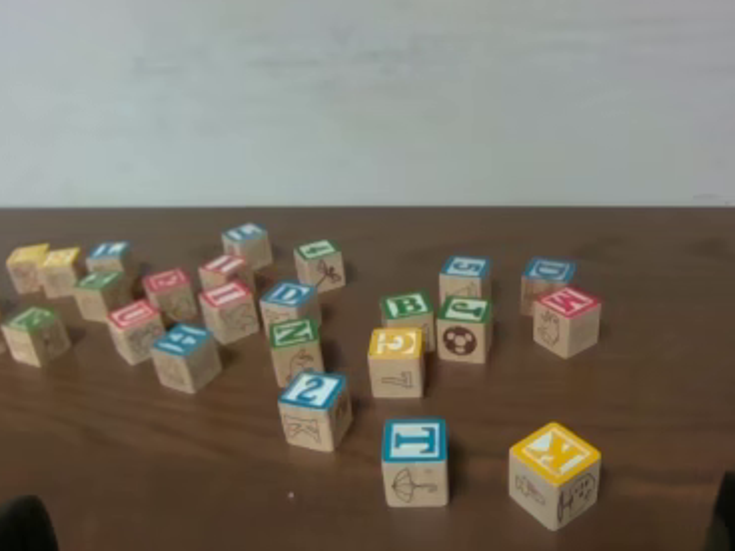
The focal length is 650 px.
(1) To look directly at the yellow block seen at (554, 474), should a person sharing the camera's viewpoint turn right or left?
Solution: Right
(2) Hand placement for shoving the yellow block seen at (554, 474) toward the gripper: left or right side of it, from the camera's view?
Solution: Right
